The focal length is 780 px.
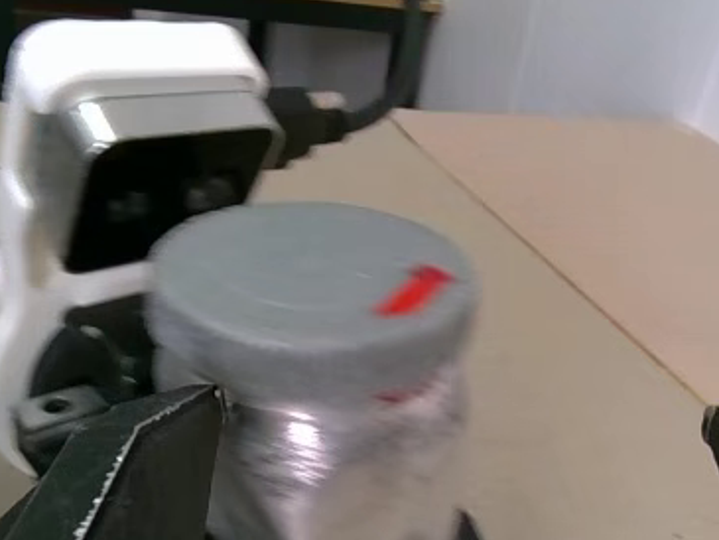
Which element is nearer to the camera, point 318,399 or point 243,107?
point 318,399

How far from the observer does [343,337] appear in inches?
4.13

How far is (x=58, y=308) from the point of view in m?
0.167

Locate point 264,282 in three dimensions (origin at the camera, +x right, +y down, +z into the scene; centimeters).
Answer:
(-1.4, 0.2, 11.7)

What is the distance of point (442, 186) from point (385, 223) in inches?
20.62

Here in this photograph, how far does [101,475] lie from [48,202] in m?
0.097

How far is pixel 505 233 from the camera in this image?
1.926 ft

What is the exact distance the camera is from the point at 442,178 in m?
0.670

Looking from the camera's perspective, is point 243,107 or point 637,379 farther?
point 637,379

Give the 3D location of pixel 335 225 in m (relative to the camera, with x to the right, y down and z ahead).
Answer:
(-0.004, -0.008, 0.136)

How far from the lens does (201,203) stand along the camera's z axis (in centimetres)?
17.0

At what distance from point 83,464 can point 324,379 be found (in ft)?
0.129

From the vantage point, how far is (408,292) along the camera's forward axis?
11.7 cm

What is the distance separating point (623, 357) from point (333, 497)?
372 mm

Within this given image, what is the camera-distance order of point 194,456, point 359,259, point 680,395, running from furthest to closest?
point 680,395
point 359,259
point 194,456

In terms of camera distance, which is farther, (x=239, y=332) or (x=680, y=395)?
(x=680, y=395)

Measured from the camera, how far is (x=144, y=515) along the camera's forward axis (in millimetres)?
72

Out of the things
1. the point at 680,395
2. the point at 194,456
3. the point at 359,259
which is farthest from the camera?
the point at 680,395

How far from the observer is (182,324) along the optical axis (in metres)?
0.110

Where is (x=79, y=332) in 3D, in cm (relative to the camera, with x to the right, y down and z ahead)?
(-5.7, 1.3, 16.4)

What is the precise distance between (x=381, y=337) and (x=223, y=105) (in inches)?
2.82

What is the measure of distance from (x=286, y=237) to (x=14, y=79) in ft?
0.199

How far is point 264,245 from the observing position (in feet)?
0.425
